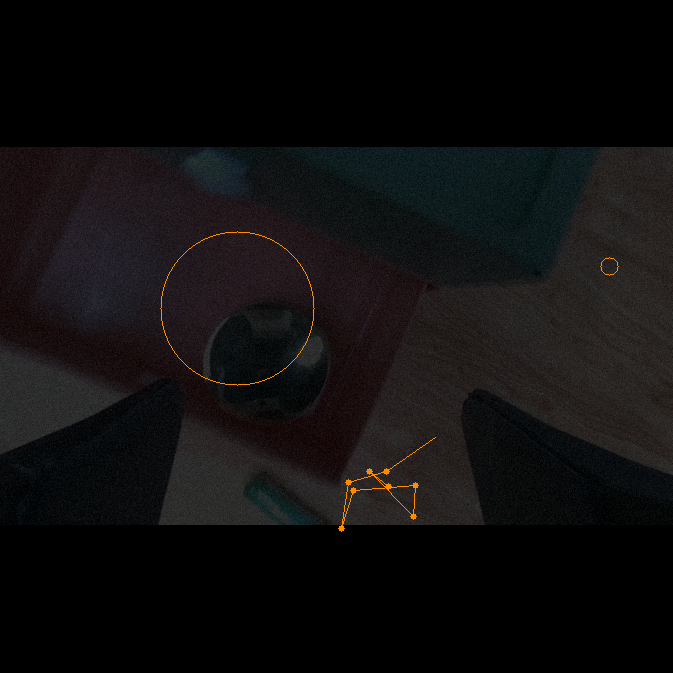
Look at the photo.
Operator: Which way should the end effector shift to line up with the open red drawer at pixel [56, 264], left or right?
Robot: left
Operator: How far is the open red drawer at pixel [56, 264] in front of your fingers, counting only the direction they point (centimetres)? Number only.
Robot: 10.0
